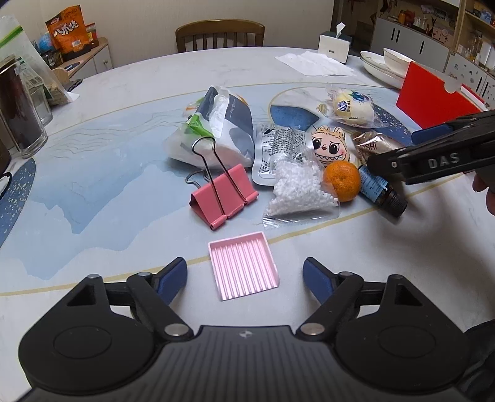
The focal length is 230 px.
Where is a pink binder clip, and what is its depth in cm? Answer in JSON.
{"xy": [215, 201], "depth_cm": 18.4}
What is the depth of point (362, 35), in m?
1.961
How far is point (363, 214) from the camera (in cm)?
20.0
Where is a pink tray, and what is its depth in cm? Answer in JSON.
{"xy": [244, 268], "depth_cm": 16.7}
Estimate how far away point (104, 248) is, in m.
0.172
